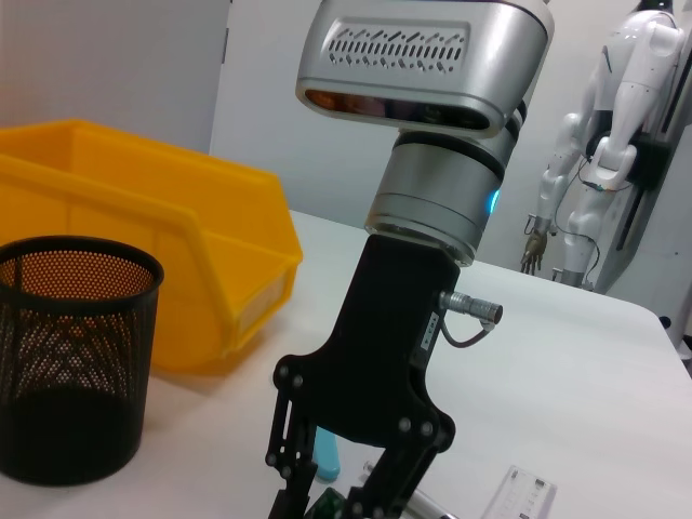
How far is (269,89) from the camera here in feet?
2.996

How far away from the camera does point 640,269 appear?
6.370 feet

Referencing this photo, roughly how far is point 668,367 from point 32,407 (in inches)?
22.34

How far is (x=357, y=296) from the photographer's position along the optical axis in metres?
0.277

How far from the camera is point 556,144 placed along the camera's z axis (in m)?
2.352

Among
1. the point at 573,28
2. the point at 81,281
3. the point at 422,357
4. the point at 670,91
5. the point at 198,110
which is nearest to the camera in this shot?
the point at 422,357

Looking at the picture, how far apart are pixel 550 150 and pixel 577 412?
7.134ft

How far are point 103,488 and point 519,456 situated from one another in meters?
0.264

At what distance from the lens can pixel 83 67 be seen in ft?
1.938

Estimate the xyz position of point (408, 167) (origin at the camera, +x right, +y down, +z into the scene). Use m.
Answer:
(0.029, -0.040, 0.273)

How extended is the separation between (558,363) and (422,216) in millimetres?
382

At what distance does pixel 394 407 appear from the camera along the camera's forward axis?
266 mm

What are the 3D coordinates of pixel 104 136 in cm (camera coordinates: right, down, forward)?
(-19.3, -10.4, 54.9)

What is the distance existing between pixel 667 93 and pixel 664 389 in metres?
1.508

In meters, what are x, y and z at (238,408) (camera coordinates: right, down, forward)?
(-0.065, 0.095, 0.429)

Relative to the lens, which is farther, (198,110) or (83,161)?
(198,110)

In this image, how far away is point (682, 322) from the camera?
1.974 metres

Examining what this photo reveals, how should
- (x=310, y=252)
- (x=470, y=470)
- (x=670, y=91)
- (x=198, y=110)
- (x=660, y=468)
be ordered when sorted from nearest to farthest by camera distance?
(x=470, y=470) → (x=660, y=468) → (x=310, y=252) → (x=198, y=110) → (x=670, y=91)

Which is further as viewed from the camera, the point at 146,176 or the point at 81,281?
the point at 146,176

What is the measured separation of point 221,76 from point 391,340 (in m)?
0.700

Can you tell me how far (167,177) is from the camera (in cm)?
54.0

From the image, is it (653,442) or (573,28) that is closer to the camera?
(653,442)

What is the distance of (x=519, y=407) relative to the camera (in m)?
0.508
